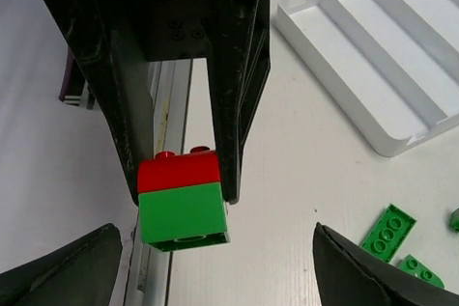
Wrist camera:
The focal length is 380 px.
<question>If this photo were flipped vertically, which side of the green brick at x=179, y=217 would the green lego at x=393, y=225 appear on, left or right?</question>
<answer>right</answer>
<question>Does the green lego at x=393, y=225 fall inside the left half of the frame?</question>
<answer>no</answer>
